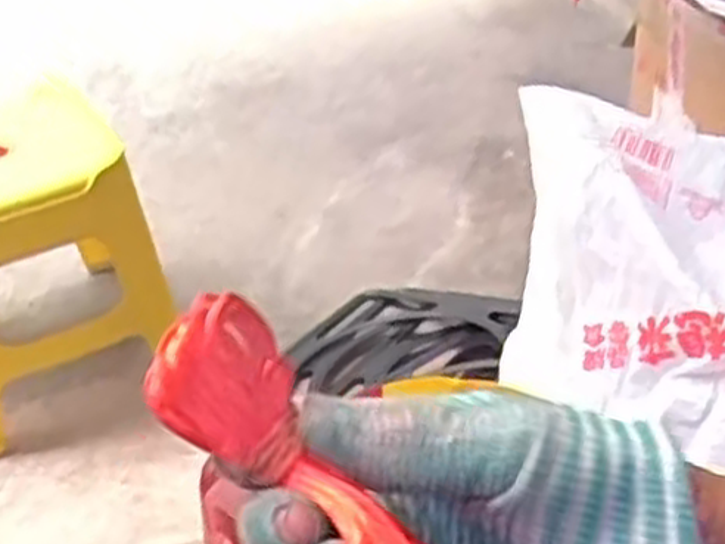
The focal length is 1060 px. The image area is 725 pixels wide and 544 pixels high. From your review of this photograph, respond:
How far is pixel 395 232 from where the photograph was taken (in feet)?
4.370

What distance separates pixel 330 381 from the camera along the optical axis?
1.208 m

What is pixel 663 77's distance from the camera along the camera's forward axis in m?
1.323

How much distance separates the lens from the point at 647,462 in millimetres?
278

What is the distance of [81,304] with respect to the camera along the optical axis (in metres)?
1.382

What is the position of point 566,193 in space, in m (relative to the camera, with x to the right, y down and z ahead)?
(0.171, -0.065, 0.900)

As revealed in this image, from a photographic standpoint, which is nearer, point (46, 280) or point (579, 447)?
point (579, 447)

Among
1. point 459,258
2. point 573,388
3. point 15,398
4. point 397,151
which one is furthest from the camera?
point 397,151

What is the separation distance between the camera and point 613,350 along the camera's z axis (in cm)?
82.5

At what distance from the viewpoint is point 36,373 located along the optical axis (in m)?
1.108

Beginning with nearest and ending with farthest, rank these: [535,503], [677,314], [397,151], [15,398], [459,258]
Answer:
[535,503]
[677,314]
[15,398]
[459,258]
[397,151]

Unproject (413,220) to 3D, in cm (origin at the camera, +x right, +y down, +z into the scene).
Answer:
(6.5, -6.6, 136.9)

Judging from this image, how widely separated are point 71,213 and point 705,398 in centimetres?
63.0

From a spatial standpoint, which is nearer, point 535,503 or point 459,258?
point 535,503

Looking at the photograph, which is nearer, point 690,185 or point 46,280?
point 690,185

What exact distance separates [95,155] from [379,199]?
1.368ft

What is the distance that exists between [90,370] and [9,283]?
247mm

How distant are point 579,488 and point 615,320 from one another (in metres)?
0.572

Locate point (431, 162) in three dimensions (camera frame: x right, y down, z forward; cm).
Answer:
(9.5, -15.2, 149.0)

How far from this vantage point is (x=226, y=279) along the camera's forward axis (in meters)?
1.378

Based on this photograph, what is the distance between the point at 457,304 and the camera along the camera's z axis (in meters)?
1.223

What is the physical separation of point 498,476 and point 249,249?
1164 millimetres

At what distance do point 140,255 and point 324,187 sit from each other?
0.418 m
